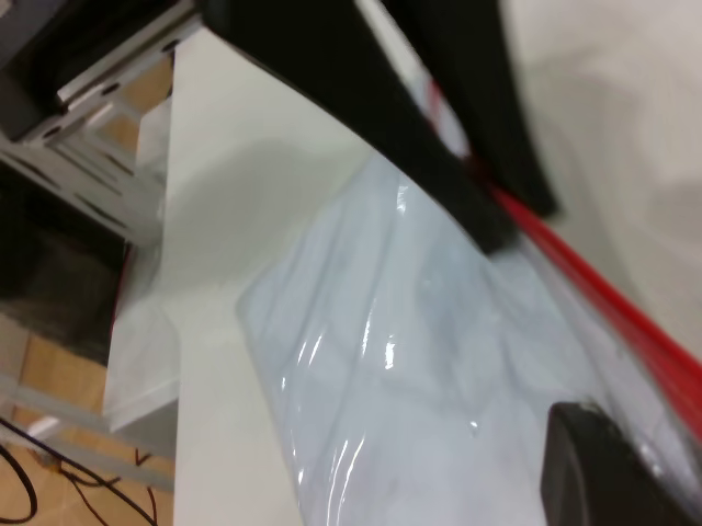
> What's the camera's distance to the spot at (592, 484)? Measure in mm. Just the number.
95
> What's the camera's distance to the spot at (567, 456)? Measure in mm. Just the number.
103
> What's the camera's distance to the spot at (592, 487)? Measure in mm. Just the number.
94
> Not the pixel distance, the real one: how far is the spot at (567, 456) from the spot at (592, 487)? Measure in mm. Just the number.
10
